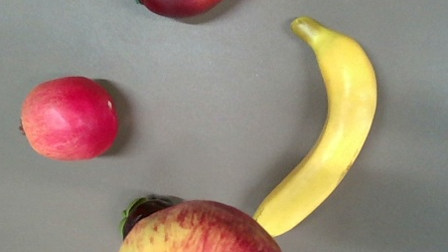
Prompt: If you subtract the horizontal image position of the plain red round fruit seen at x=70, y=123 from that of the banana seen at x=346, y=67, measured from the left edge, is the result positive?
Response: yes

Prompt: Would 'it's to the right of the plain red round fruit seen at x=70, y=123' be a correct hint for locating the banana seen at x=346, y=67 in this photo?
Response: yes

